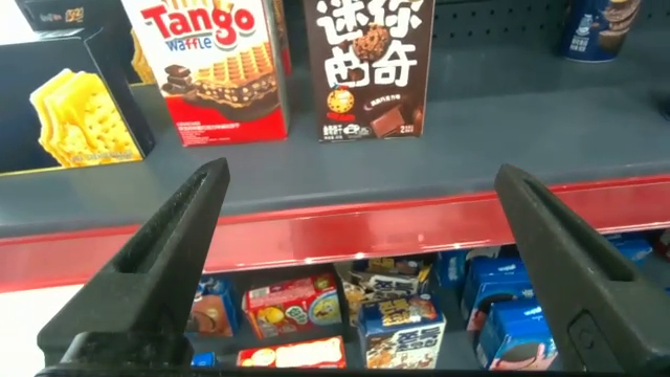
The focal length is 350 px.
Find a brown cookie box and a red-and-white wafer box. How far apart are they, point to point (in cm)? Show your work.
Brown cookie box: at (373, 64), depth ≈ 26.1 cm
Red-and-white wafer box: at (215, 63), depth ≈ 26.6 cm
Offset in the image plane ≈ 12.2 cm
Depth offset = 26.6 - 26.1 = 0.5 cm
Straight-line distance = √(offset in the image plane² + depth offset²) = √(12.2² + 0.5²) = 12.2 cm
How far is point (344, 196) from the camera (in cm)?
25.1
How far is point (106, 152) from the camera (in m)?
0.30
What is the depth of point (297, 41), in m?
0.43
